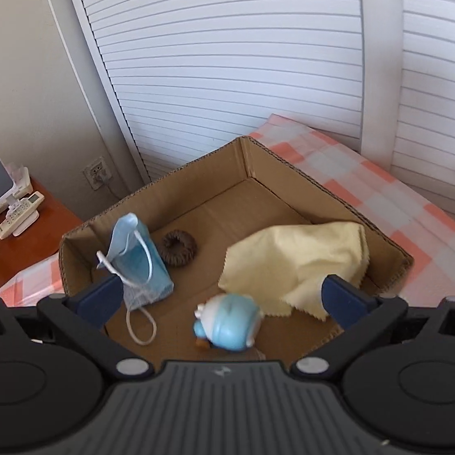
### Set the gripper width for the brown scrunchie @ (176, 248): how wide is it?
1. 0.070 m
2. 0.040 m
2.

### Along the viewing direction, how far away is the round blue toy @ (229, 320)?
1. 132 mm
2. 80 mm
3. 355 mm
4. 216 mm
4.

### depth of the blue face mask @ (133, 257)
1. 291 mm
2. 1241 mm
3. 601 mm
1.

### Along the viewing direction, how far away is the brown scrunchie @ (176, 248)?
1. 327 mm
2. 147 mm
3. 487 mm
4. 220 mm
1.

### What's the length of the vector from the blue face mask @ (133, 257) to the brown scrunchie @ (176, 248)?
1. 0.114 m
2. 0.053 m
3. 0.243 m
2.

